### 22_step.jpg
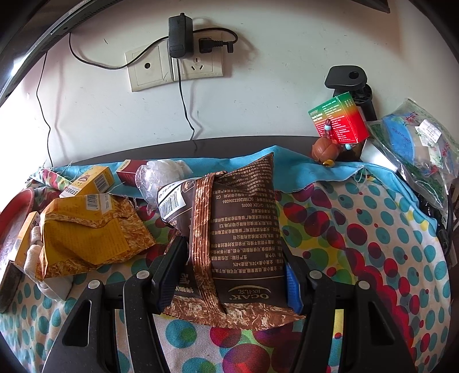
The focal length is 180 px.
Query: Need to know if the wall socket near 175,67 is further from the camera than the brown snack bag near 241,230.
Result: yep
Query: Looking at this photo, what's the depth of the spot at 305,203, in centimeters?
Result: 18.4 centimeters
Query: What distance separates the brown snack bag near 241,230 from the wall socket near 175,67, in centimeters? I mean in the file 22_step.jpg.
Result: 28.3 centimeters
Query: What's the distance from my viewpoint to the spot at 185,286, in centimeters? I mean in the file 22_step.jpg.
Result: 9.1 centimeters
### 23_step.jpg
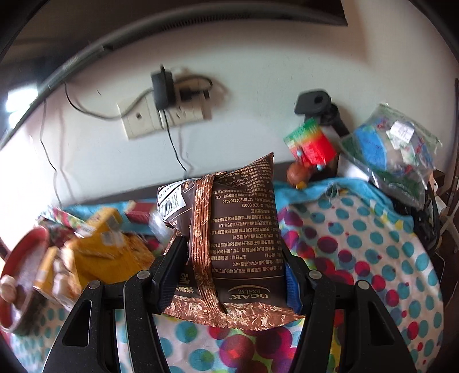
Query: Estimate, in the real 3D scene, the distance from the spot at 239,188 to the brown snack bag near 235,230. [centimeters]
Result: 2.8 centimeters
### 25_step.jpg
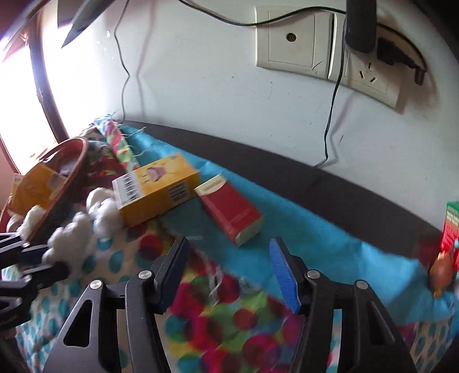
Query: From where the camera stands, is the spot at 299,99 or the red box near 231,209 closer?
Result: the red box near 231,209
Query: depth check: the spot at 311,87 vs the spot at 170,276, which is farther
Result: the spot at 311,87
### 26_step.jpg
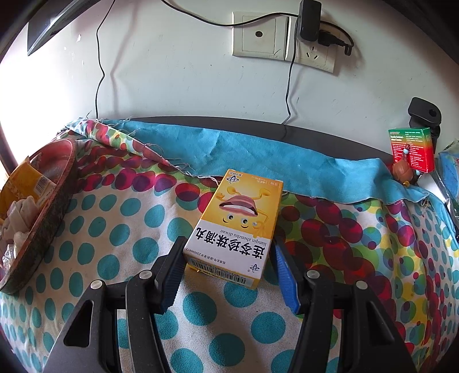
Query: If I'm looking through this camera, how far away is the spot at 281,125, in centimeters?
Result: 29.6 centimeters
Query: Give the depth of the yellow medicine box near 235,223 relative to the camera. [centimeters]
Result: 11.5 centimeters
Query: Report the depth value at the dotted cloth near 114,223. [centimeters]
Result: 14.8 centimeters
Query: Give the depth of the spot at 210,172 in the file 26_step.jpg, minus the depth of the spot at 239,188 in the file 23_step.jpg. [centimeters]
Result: 8.7 centimeters
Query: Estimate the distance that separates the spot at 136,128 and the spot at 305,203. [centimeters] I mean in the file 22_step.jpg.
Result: 33.0 centimeters
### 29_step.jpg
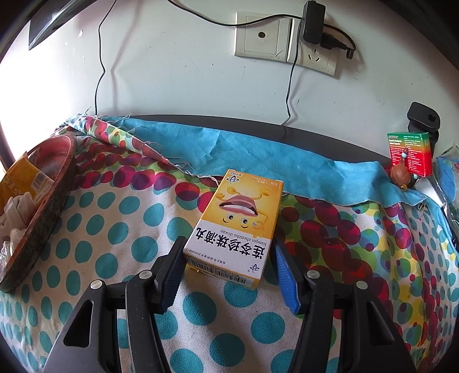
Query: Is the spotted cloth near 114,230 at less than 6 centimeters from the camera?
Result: nope
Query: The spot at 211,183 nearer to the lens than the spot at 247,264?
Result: nope
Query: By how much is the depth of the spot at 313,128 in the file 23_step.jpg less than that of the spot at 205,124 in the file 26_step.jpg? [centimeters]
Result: 4.6 centimeters
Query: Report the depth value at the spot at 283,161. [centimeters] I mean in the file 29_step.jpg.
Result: 21.3 centimeters
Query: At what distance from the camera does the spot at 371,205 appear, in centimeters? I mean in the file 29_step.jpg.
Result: 15.5 centimeters
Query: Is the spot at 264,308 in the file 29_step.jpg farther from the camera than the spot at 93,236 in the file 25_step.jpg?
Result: nope
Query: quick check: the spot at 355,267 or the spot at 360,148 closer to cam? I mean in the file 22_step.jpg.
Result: the spot at 355,267
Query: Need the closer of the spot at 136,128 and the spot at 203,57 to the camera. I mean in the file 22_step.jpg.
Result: the spot at 203,57
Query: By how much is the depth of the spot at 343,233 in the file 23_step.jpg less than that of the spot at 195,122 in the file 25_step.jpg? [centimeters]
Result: 8.8 centimeters
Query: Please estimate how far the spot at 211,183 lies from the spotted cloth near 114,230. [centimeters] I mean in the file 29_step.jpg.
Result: 10.9 centimeters
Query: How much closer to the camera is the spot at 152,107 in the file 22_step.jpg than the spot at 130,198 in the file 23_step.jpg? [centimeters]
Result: 7.7 centimeters
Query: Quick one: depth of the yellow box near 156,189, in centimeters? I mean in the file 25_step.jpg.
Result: 15.4 centimeters
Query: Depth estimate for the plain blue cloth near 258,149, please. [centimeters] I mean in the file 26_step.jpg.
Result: 22.4 centimeters
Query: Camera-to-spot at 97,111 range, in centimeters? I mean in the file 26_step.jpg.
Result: 31.5 centimeters
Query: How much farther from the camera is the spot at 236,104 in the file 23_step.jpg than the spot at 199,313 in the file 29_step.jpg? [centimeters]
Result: 21.4 centimeters
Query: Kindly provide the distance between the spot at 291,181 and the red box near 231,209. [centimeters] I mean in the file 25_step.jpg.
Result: 10.1 centimeters
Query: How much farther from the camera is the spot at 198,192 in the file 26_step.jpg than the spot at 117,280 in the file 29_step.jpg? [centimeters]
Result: 6.7 centimeters
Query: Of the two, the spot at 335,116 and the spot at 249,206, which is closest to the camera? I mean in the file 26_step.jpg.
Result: the spot at 249,206
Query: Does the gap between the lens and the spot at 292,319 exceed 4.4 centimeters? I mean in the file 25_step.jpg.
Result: yep
